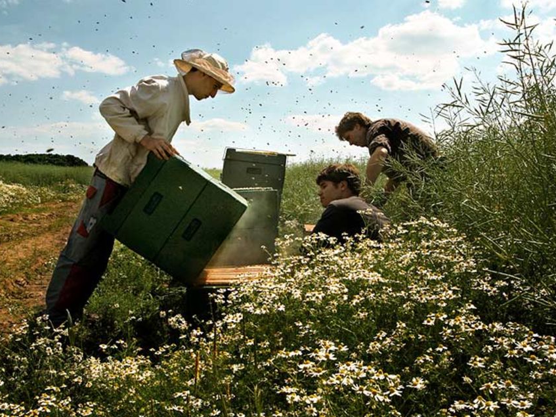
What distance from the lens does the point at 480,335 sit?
8.20 ft

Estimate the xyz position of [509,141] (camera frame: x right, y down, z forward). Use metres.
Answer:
(0.98, -0.28, 2.12)

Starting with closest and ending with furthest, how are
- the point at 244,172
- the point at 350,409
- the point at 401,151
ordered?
the point at 350,409 → the point at 401,151 → the point at 244,172

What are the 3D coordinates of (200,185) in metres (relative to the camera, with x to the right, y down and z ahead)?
(-0.57, -0.17, 3.71)

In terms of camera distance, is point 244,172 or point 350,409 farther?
point 244,172

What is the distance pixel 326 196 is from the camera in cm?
509

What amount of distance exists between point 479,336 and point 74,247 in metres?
3.00

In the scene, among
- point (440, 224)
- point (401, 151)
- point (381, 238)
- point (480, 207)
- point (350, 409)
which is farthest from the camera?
point (401, 151)

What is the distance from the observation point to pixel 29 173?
20529mm

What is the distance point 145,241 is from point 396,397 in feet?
7.56

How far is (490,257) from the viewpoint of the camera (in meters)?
2.81

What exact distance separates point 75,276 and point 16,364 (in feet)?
3.73

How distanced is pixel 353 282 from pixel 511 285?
86 centimetres

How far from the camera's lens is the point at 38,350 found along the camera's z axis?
3.06m

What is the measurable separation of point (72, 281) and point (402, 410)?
111 inches

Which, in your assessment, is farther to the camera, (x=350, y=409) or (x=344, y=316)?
(x=344, y=316)

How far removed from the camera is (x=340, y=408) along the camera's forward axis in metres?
1.84

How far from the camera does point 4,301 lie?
16.8 ft

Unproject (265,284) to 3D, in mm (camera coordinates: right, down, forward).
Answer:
(-69, 425, 2821)

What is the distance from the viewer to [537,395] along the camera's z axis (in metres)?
1.70

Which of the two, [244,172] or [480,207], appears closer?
[480,207]

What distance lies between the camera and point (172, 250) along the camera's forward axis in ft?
12.4

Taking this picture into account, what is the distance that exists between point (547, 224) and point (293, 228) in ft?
12.8
